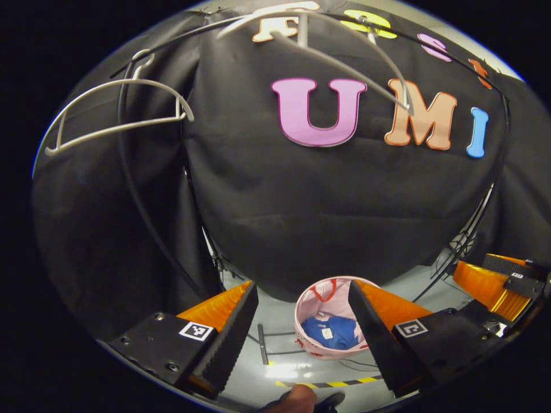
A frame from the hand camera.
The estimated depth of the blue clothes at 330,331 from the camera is 65.2 cm.
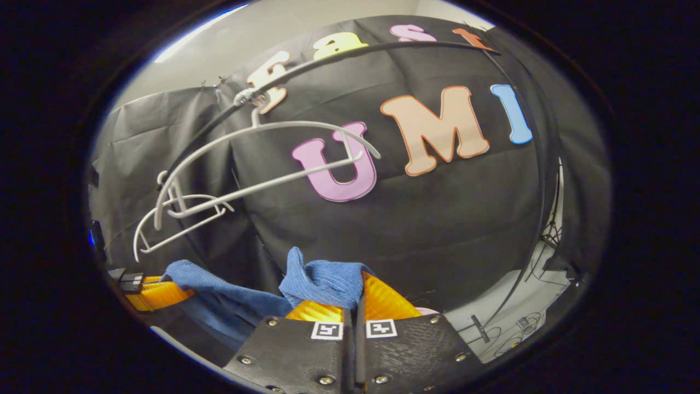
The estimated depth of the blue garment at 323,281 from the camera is 11.3 cm.
